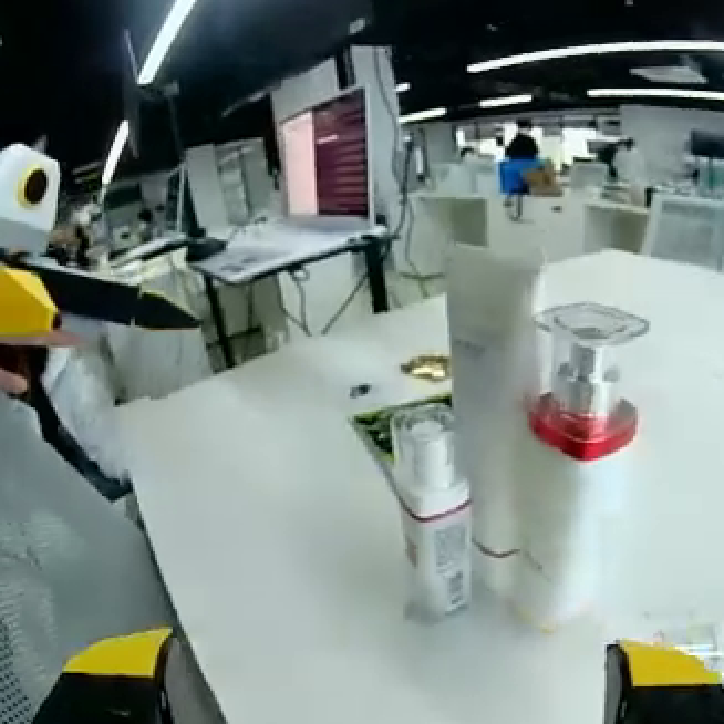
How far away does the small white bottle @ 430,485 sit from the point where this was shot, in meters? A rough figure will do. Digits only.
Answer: 0.20
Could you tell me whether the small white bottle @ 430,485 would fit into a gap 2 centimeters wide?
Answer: No
